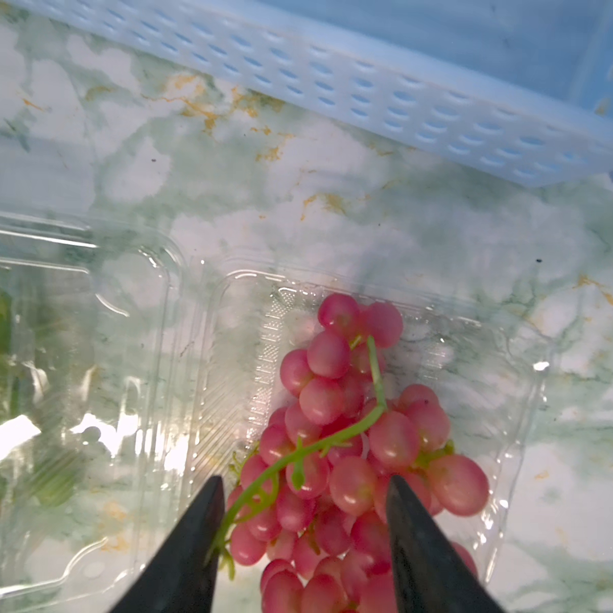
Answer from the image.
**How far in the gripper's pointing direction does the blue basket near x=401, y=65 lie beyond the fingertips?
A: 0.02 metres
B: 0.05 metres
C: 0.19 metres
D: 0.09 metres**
B: 0.05 metres

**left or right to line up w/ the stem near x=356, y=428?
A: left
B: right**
B: right

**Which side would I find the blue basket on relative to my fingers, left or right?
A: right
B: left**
A: right

